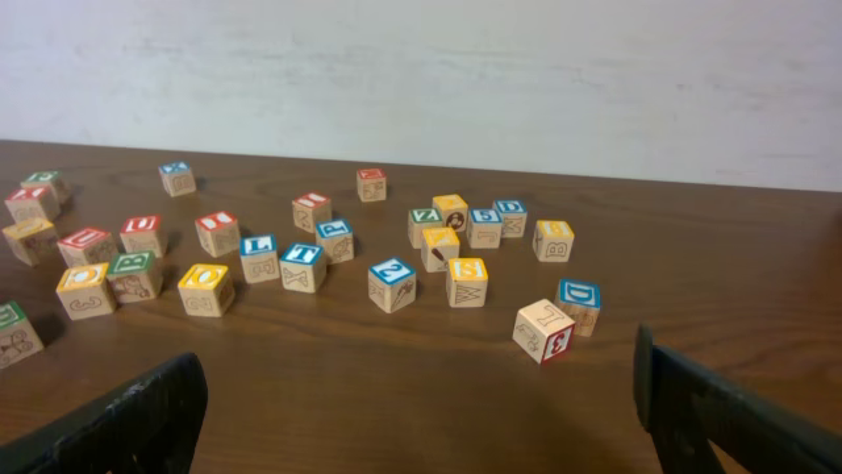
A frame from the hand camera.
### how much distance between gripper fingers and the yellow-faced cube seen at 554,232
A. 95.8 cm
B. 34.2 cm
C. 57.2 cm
B

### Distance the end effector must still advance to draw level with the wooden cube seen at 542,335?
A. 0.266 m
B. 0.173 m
B

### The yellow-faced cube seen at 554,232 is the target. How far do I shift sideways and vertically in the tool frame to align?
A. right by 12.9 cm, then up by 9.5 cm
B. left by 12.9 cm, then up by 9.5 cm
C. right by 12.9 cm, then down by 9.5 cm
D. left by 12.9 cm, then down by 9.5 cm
C

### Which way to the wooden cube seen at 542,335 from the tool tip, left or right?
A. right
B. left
A

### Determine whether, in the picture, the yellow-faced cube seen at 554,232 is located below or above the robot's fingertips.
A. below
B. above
B

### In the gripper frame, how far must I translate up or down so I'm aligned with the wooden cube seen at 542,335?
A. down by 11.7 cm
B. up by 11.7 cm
A

